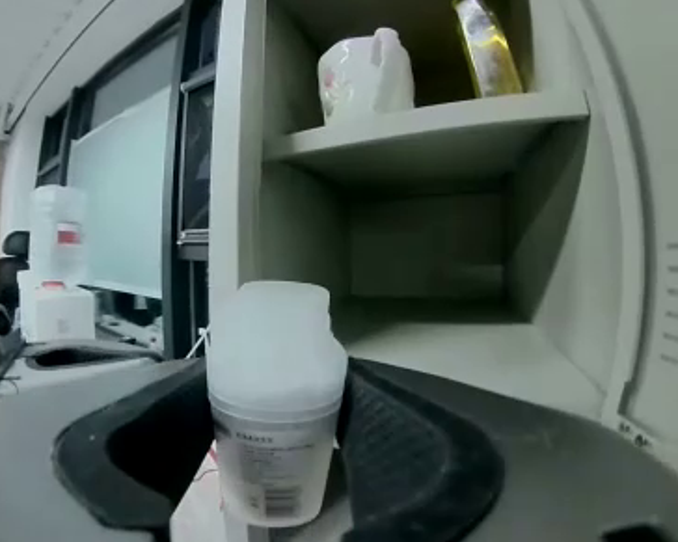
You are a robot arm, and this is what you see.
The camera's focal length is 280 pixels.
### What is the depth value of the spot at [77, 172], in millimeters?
1607

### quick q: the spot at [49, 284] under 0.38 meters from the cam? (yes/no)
no

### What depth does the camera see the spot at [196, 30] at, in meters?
1.087

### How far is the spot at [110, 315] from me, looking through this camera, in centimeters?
200.9

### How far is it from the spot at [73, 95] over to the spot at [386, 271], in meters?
3.163

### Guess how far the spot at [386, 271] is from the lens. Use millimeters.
570

